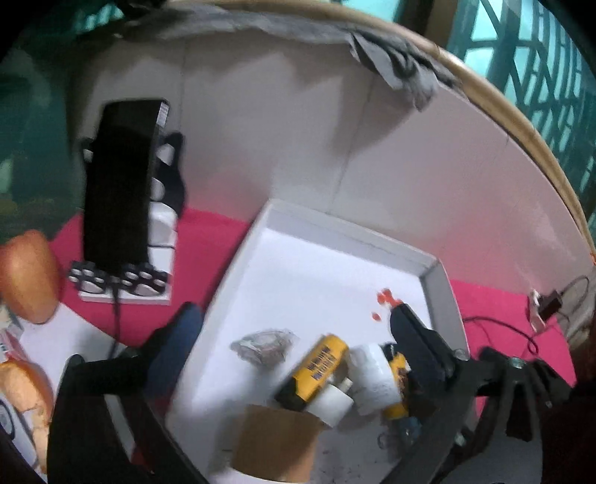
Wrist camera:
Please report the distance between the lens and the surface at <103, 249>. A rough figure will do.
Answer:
about 6 in
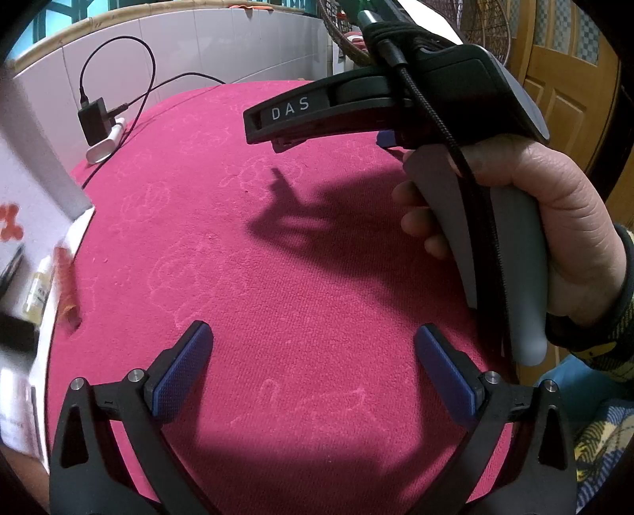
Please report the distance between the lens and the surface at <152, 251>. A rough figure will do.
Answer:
about 6 in
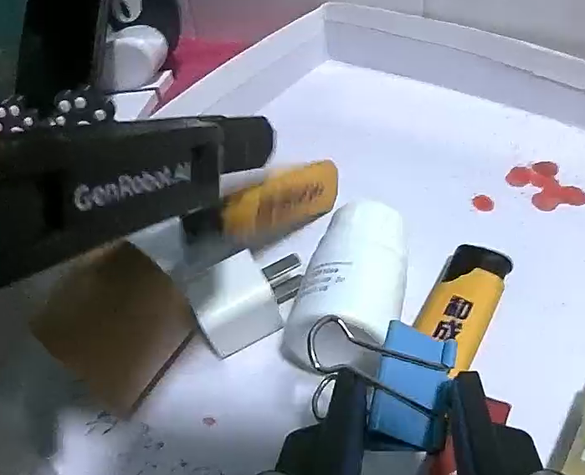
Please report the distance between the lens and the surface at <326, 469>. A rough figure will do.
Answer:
about 3 in
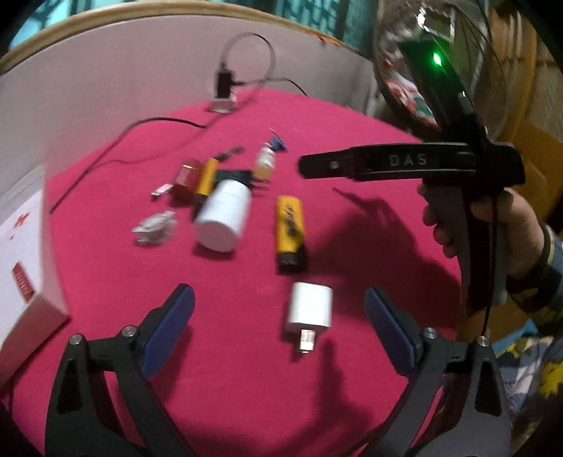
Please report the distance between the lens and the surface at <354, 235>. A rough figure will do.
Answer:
about 8 in
